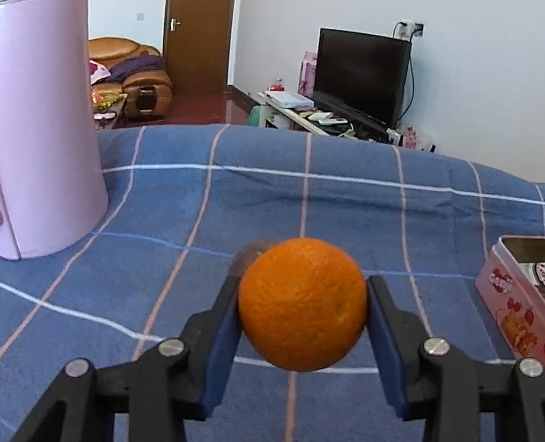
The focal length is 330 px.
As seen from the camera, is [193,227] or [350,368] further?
[193,227]

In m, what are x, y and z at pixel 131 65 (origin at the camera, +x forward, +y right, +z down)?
(2.886, -1.487, -1.566)

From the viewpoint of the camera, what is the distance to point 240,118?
321.2 centimetres

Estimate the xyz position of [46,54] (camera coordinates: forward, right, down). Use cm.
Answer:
(17.1, -16.6, -11.4)

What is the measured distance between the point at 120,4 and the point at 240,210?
13.548 feet

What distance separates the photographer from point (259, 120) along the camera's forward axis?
2.389 meters

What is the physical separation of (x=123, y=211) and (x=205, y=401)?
265 millimetres

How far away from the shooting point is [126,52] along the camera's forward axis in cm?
301.9

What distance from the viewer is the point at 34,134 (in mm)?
190

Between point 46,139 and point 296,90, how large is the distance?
99.79 inches

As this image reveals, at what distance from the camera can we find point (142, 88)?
2753 mm

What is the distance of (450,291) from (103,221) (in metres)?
0.308

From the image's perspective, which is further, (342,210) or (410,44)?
(410,44)

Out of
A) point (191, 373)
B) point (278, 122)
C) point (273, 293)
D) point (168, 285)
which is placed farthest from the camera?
point (278, 122)

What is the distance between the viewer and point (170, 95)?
2.932m

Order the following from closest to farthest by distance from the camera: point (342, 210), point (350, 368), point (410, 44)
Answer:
point (350, 368), point (342, 210), point (410, 44)

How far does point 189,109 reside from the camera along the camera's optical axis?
338.2 cm

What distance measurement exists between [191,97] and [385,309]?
13.885 feet

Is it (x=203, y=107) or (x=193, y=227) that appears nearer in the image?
(x=193, y=227)

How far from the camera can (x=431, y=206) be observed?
10.98 inches

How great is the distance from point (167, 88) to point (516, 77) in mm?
2879

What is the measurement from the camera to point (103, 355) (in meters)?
0.163

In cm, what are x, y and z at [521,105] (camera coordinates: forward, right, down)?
(92.9, 94.0, -43.2)
